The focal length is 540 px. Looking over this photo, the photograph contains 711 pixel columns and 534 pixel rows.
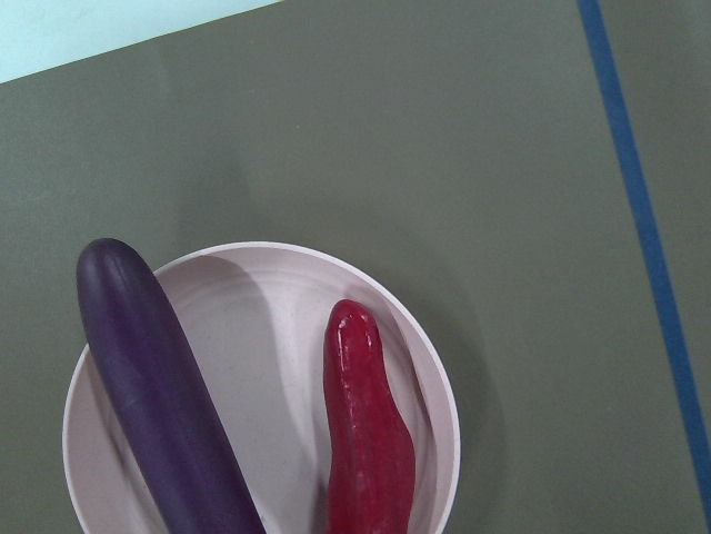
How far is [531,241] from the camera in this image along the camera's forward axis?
27.6 cm

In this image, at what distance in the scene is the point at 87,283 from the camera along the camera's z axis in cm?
23.7

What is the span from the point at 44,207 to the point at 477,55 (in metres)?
0.249

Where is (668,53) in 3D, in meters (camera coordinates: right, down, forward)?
(0.135, -0.109, 0.276)

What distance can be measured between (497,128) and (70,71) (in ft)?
0.778

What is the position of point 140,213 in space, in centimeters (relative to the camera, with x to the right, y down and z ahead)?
(-14.3, -2.9, 29.4)

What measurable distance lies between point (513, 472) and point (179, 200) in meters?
0.226

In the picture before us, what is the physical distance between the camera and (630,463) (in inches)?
10.66

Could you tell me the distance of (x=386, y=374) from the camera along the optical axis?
0.267m

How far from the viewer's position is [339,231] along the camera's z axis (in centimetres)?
28.6

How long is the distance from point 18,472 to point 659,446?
0.344 metres

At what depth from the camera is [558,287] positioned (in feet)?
0.901

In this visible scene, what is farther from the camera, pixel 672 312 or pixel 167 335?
pixel 672 312

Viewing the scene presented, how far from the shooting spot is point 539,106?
278 millimetres

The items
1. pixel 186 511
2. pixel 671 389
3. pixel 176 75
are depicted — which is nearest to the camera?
pixel 186 511

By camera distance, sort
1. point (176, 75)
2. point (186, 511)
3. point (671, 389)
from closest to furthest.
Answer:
point (186, 511) → point (671, 389) → point (176, 75)

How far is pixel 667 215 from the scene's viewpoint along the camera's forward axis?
272 millimetres

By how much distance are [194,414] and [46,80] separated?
209 millimetres

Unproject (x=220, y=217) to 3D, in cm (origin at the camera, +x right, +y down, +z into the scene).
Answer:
(-9.8, -2.6, 29.0)

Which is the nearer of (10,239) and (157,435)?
(157,435)

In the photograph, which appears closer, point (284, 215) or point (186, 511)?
point (186, 511)

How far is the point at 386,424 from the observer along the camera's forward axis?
0.842ft

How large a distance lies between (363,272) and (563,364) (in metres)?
0.112
